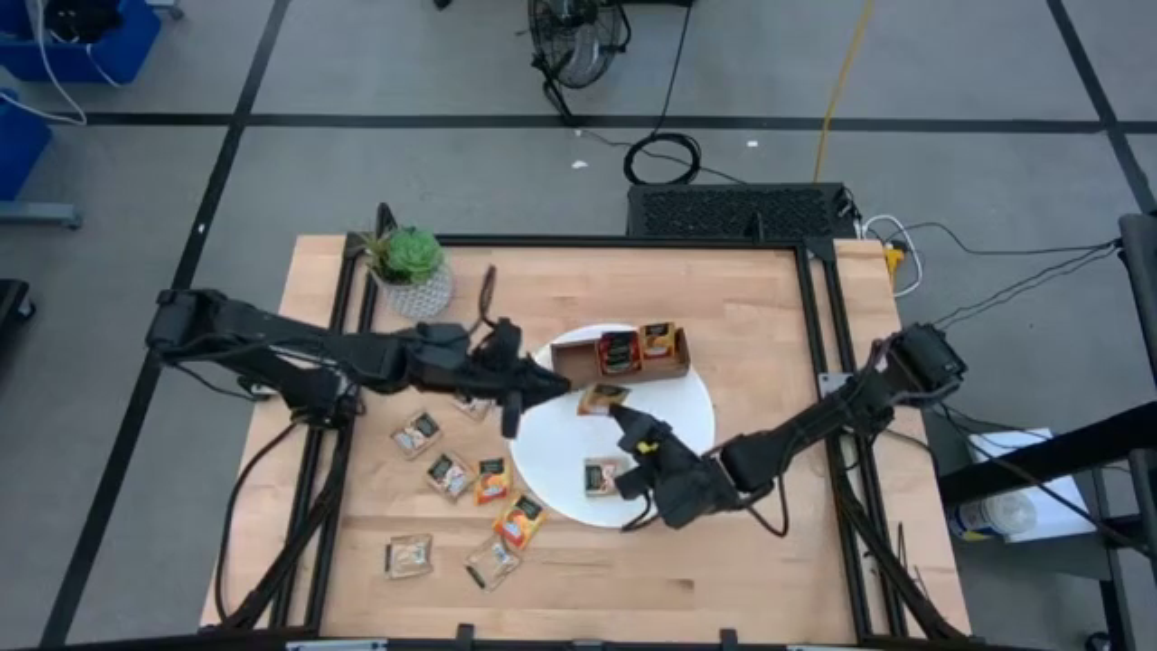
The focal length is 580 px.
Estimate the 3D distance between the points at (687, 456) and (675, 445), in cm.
2.3
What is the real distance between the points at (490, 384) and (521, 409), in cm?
7.7
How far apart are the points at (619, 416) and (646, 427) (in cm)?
10.2
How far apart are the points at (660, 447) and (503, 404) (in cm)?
23.0
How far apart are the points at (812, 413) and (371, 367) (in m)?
0.55
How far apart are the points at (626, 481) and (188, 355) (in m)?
0.57
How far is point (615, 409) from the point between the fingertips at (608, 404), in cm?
2.0
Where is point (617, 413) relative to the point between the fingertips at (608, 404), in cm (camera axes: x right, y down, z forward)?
1.2, 1.0, -2.0
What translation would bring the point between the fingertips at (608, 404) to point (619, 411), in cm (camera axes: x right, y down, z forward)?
1.5, 0.8, -2.0
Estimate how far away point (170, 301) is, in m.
0.69
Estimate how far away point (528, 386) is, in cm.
75.1
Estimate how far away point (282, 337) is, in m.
0.69
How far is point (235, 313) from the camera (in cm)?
67.4
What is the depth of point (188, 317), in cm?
69.5
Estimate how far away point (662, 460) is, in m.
0.78
